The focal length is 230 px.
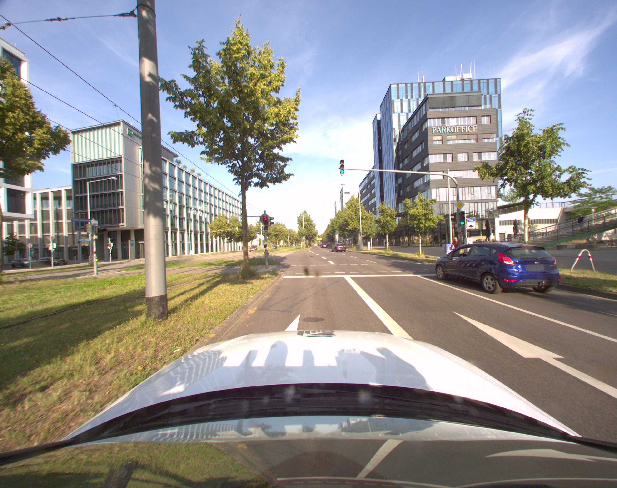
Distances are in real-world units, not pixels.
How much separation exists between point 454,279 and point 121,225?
58919 mm

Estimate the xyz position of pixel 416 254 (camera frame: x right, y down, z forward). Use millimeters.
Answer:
(8925, 997, 19817)

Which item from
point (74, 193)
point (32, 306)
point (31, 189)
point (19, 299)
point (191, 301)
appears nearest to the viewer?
point (191, 301)

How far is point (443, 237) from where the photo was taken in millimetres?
57157

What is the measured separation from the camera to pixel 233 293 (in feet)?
20.9

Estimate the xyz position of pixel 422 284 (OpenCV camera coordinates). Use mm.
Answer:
(3839, 1456, 8056)

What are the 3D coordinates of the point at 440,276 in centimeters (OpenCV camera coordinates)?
(551, 144, 1000)

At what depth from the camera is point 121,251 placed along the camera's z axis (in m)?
55.1

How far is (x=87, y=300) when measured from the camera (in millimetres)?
6519

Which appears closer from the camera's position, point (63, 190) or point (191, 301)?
point (191, 301)

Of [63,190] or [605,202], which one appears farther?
[63,190]

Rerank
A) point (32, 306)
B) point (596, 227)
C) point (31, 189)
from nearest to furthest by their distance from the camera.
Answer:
point (32, 306)
point (596, 227)
point (31, 189)

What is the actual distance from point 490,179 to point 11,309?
16837mm

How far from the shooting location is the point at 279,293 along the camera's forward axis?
7.05 meters

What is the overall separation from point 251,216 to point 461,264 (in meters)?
10.8

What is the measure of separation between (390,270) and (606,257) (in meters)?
14.9

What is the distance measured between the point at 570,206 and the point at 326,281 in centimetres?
4644

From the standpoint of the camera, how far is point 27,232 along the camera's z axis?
6012cm

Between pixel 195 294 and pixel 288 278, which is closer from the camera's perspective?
pixel 195 294

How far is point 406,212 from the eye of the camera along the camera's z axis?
67.3 feet

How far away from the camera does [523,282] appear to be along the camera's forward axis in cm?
581

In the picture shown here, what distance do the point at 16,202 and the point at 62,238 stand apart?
36.7m

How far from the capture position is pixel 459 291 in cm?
703
